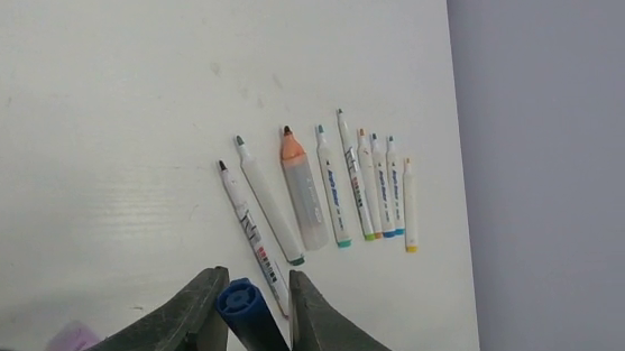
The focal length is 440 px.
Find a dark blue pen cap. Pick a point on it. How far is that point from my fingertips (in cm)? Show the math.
Where the fingertips would meet: pixel (257, 276), depth ~ 15.0 cm
Dark blue pen cap: pixel (241, 307), depth ~ 11.5 cm
Ahead = object depth - fingertip depth = 11.5 - 15.0 = -3.5 cm
Right of the fingertips ~ -0.3 cm
Down from the fingertips ~ 0.5 cm
Distance = sqrt(ahead**2 + right**2 + down**2) = sqrt((-3.5)**2 + (-0.3)**2 + 0.5**2) = 3.5 cm
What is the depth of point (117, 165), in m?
0.242
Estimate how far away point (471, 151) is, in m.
0.730
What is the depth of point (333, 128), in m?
0.410
